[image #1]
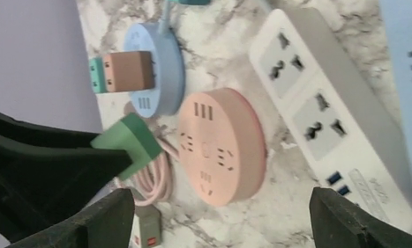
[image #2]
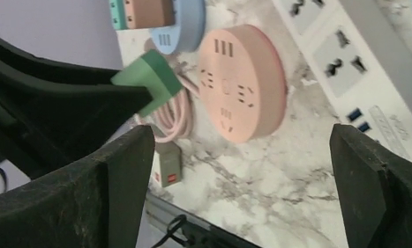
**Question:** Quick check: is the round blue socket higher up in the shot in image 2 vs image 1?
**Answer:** yes

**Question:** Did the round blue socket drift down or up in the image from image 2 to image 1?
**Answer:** down

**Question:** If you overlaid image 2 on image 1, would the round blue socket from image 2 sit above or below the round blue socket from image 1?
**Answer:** above

